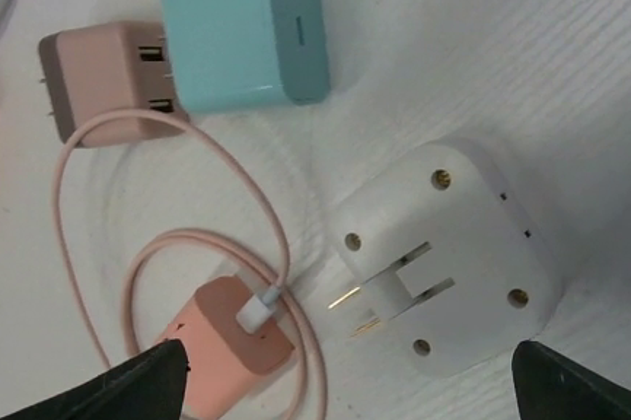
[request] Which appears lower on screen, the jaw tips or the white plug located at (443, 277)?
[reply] The jaw tips are lower in the image.
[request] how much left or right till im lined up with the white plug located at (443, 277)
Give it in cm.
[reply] Roughly 2.8 centimetres right for the white plug located at (443, 277).
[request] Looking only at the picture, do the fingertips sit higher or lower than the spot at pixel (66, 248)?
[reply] In the picture, the fingertips appear lower than the spot at pixel (66, 248).
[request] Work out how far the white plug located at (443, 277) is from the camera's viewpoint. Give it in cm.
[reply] It's 17.0 centimetres away.
